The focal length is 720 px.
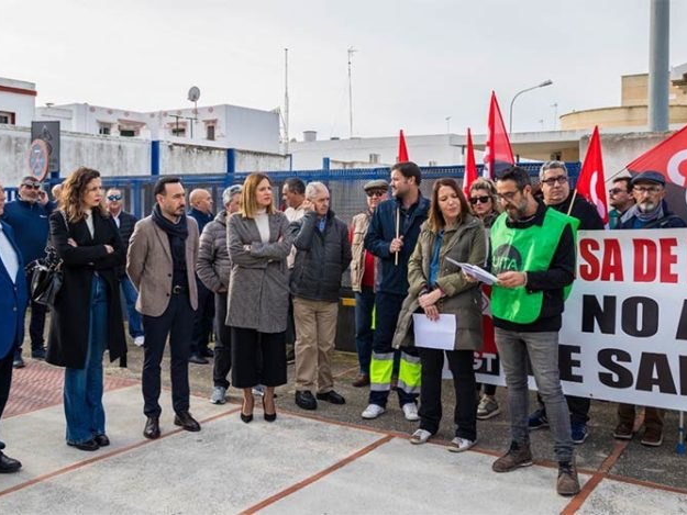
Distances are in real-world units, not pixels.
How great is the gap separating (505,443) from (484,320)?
42.2 inches

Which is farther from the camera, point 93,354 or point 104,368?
point 104,368

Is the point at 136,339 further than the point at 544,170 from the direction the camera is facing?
Yes

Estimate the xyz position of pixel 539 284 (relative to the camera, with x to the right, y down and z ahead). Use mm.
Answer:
(1201, 169, 4448)

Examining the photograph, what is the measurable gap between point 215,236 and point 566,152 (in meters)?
27.3

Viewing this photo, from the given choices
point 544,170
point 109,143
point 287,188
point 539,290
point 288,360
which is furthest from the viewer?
point 109,143

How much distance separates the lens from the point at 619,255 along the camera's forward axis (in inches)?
207

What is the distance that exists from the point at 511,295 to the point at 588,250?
44.8 inches

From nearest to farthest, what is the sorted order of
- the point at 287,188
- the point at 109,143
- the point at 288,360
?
the point at 287,188 < the point at 288,360 < the point at 109,143

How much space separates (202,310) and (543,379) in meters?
4.79

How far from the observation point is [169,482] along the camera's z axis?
4.54 m

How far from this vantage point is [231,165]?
11.6m

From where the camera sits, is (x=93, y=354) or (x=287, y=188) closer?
(x=93, y=354)

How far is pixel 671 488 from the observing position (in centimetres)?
445

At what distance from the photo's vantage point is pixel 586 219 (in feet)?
17.7

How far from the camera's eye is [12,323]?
459cm

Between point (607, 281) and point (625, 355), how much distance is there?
544mm

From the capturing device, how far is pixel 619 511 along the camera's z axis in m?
4.11

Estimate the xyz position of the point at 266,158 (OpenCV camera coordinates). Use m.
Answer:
(-3.04, -3.90, 28.35)

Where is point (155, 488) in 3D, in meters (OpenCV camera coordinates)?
(-1.17, 1.44, 4.45)

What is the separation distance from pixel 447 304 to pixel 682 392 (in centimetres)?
168

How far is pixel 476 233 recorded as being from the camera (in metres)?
5.18

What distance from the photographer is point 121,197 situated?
10870 mm
